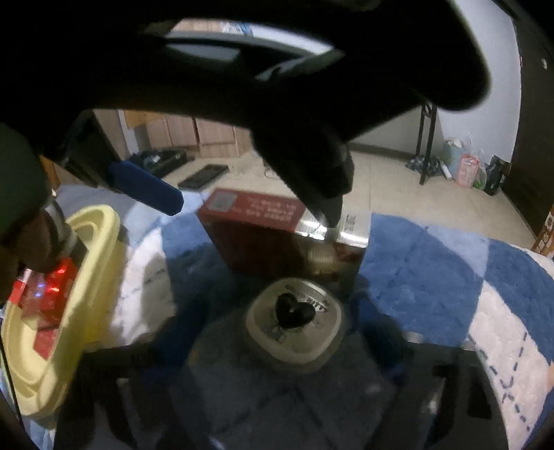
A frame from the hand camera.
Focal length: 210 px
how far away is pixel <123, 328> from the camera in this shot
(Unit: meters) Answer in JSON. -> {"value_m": 0.140}
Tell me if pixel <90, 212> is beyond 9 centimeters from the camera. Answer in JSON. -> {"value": true}
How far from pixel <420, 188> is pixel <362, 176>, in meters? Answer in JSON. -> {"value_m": 0.392}
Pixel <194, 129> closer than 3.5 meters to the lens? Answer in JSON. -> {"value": true}
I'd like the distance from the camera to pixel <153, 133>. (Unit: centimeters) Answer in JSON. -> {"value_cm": 166.2}
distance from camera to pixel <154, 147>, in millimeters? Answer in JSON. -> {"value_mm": 1766}
